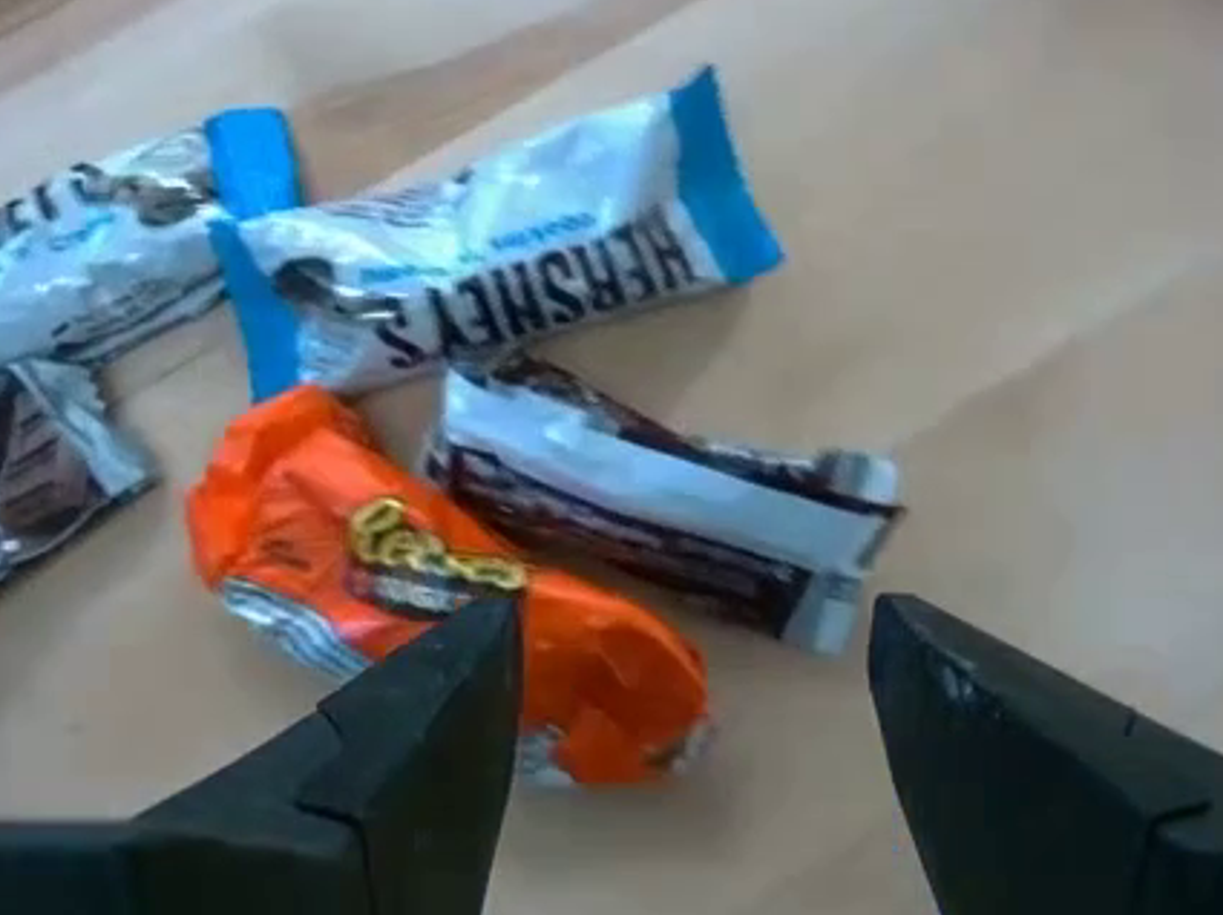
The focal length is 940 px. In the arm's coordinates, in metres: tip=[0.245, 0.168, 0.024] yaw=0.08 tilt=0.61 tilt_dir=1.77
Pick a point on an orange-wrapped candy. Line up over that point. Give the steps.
Orange-wrapped candy: at (343, 556)
Spot straight below the gripper: (708, 655)
Error right in the picture ≈ -0.053 m
Error up in the picture ≈ 0.014 m
Picture right, in the arm's axes = (cos(yaw), sin(yaw)) = (cos(0.08), sin(0.08)) = (0.997, 0.080)
Picture up, in the arm's axes = (-sin(yaw), cos(yaw)) = (-0.080, 0.997)
Move = error right * picture right + error up * picture up = -0.053 * (0.997, 0.080) + 0.014 * (-0.080, 0.997) = (-0.054, 0.010) m
Target = tip + move = (0.245, 0.168) + (-0.054, 0.010) = (0.191, 0.178) m
Distance to move = sqrt((-0.054)^2 + 0.010^2) = 0.055 m
Already lined up (within 0.02 m)? 0.055 >= 0.02, so no
